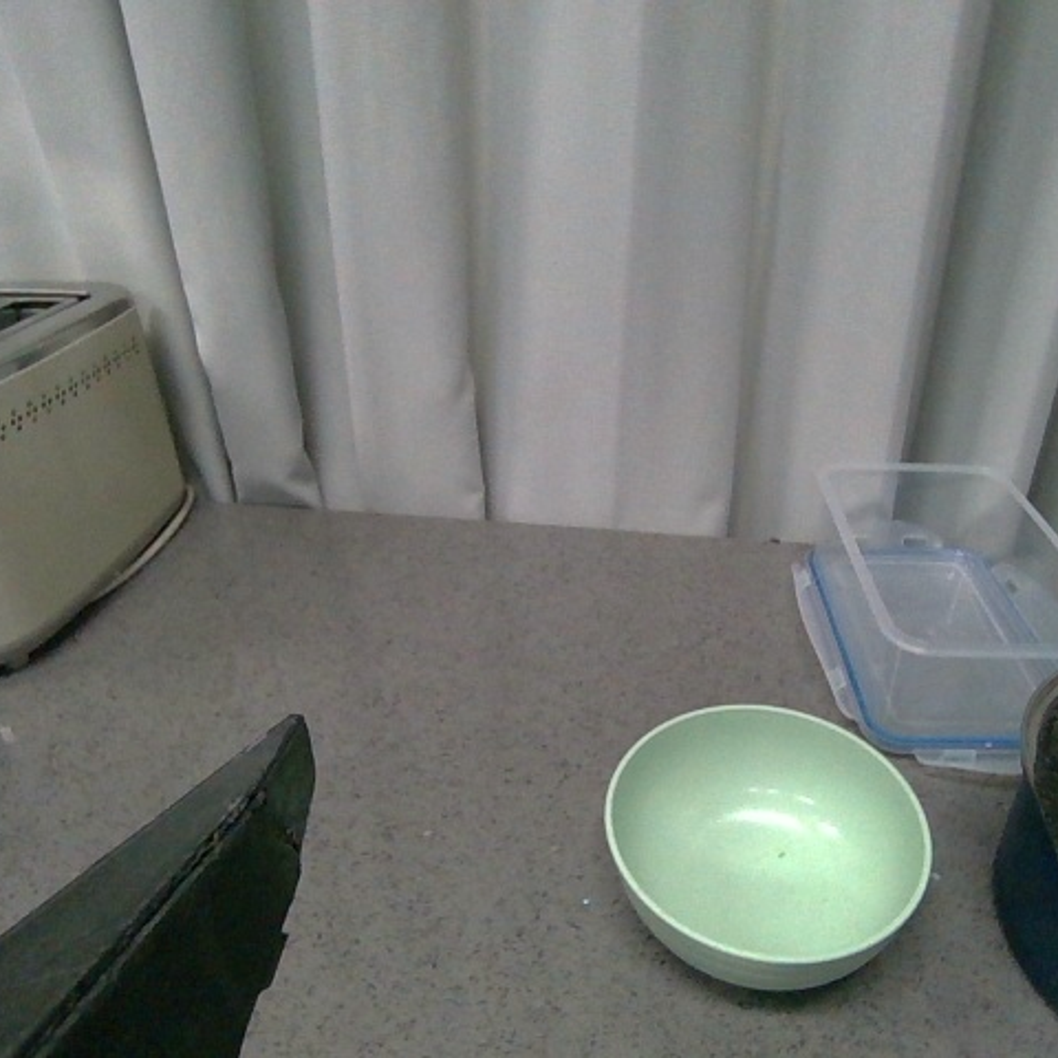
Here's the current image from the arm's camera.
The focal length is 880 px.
The green bowl at pixel column 768, row 838 measures 0.135 m across.
Along the camera's viewing axis, the green bowl at pixel column 768, row 838 is 0.420 m out.
